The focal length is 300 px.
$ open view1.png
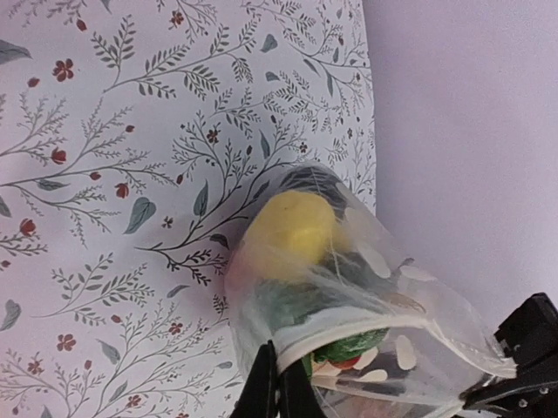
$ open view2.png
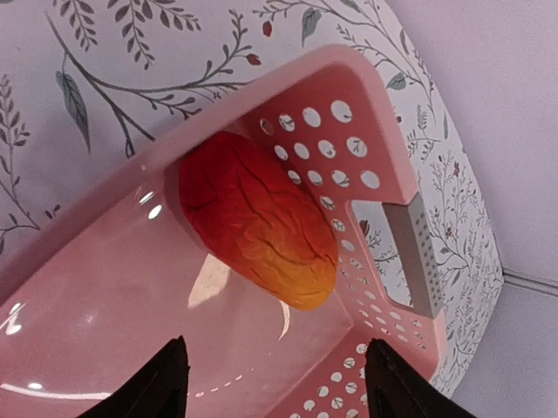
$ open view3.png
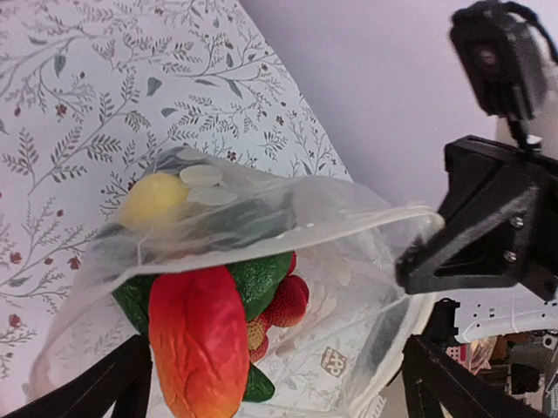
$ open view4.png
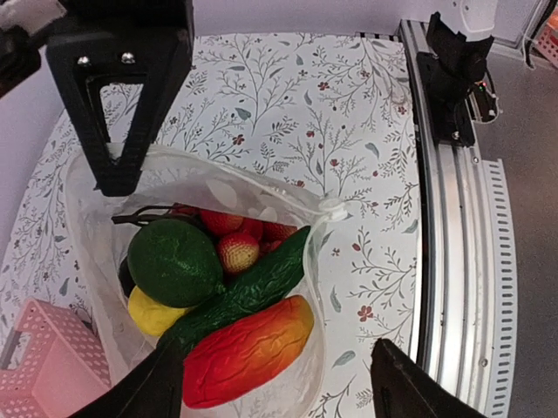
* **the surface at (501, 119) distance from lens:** 38.3 centimetres
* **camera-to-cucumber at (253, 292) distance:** 19.9 centimetres
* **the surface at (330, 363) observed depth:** 29.8 centimetres
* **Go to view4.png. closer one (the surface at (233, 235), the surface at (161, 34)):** The surface at (161, 34)
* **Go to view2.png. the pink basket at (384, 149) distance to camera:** 9.7 centimetres
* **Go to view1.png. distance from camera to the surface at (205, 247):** 27.0 centimetres
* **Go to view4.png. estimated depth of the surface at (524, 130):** 37.0 centimetres
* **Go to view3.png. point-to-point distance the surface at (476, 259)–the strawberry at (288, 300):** 13.1 centimetres
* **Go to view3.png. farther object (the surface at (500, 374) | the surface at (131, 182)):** The surface at (500, 374)
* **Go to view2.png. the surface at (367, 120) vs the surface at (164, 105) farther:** The surface at (164, 105)
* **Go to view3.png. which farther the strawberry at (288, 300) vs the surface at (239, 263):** The strawberry at (288, 300)
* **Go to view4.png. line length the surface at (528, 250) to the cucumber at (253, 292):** 37.8 centimetres
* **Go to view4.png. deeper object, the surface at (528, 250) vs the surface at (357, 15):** The surface at (357, 15)
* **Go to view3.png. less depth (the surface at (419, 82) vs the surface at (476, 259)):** The surface at (476, 259)
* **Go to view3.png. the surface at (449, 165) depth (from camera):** 16.2 centimetres
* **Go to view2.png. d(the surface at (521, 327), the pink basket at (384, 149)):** 77.0 centimetres
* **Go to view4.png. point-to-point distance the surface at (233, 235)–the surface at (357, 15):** 53.5 centimetres
